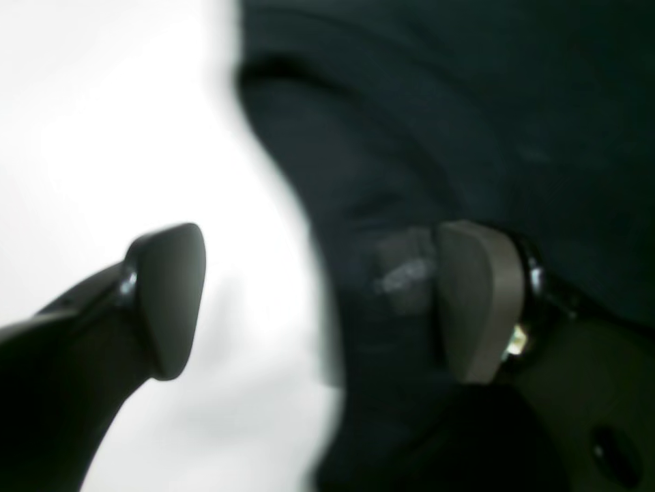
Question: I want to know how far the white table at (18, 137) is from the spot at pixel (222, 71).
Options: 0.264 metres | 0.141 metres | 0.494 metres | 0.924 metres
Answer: 0.141 metres

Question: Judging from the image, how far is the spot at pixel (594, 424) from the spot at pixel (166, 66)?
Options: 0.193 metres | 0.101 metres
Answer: 0.193 metres

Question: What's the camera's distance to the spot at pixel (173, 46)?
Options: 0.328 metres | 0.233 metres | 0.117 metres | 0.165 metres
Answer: 0.165 metres

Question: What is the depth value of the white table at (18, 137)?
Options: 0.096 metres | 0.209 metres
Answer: 0.209 metres

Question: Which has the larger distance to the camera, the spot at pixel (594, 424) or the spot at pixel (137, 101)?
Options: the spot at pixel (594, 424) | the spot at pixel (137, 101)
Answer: the spot at pixel (137, 101)

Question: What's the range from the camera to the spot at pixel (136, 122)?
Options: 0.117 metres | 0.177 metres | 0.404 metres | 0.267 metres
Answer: 0.177 metres

